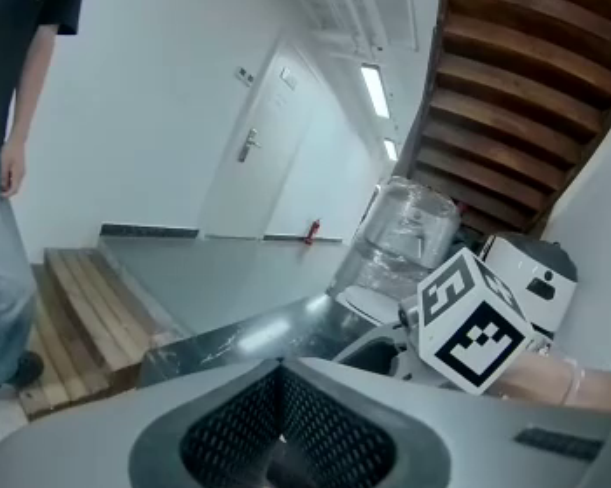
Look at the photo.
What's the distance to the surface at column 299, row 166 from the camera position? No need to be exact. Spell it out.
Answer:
three hundred twenty-two centimetres
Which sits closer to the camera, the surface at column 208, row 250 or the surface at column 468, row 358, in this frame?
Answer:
the surface at column 468, row 358
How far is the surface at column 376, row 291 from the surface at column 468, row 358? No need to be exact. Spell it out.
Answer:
one hundred thirty-four centimetres
